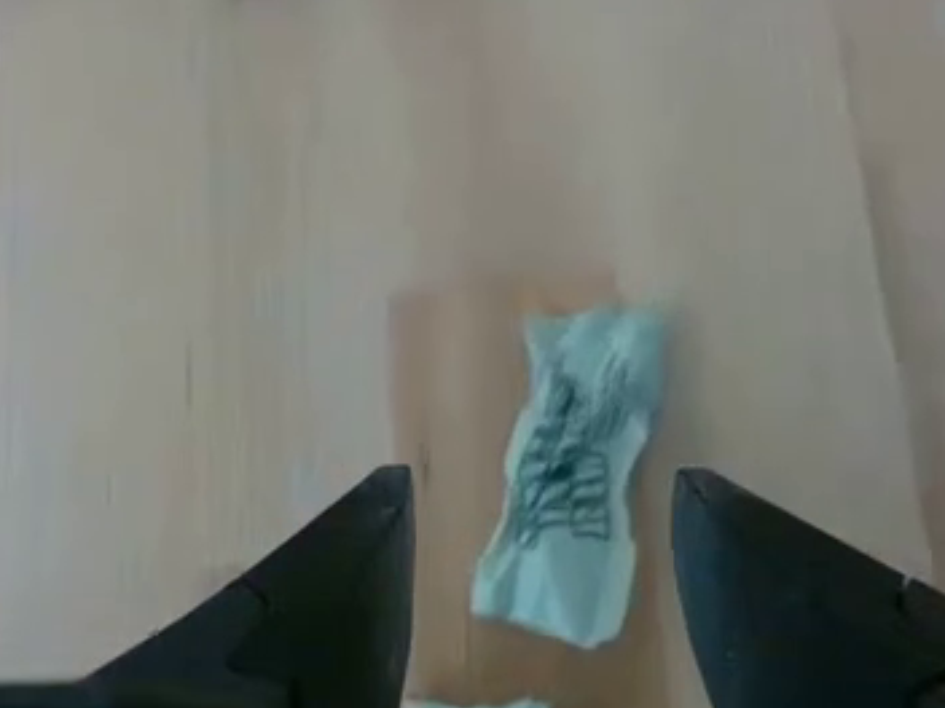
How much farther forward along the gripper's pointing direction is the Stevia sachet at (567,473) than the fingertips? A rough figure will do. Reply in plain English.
3 cm forward.
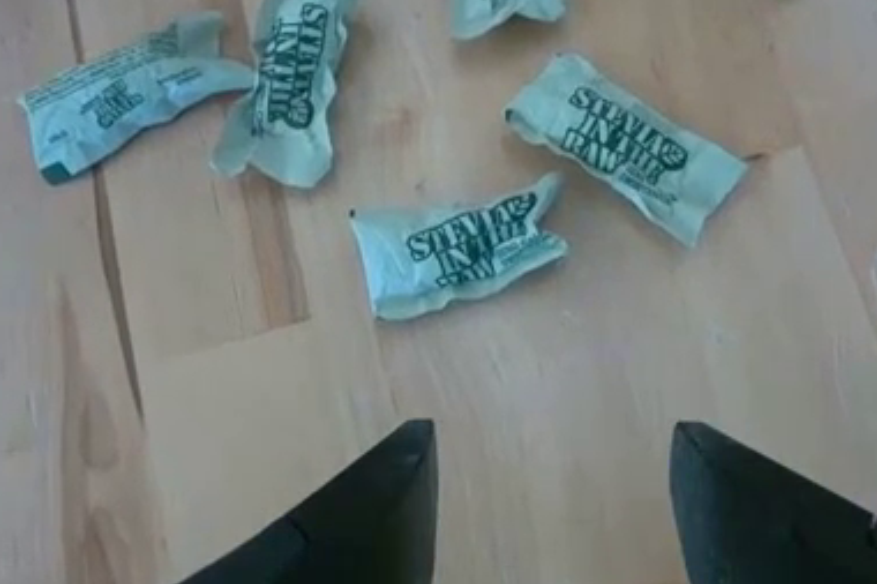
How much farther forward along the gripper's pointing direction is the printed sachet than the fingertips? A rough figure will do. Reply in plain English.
7 cm forward.
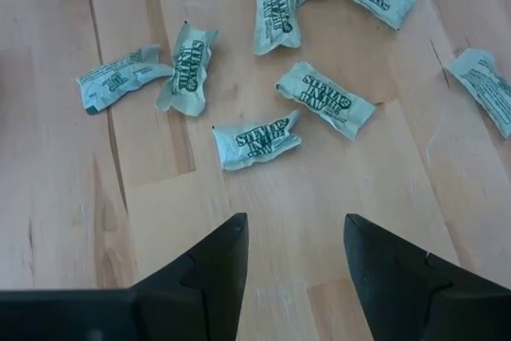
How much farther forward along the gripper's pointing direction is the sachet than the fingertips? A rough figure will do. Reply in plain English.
7 cm forward.
